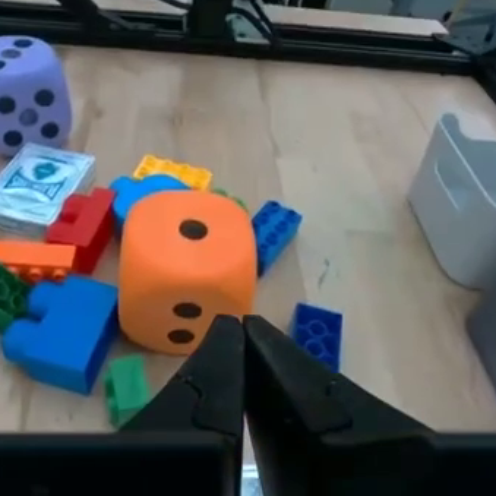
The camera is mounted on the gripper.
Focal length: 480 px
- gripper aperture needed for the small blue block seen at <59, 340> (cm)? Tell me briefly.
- The small blue block seen at <59, 340> measures 5.8 cm across.
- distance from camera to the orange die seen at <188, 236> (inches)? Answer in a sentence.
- The depth of the orange die seen at <188, 236> is 11.2 in.
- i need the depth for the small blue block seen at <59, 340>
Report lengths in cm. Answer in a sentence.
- The range from the camera to the small blue block seen at <59, 340> is 28.1 cm.
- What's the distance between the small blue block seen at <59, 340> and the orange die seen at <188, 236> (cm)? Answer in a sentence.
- The direct distance between the small blue block seen at <59, 340> and the orange die seen at <188, 236> works out to 9.8 cm.
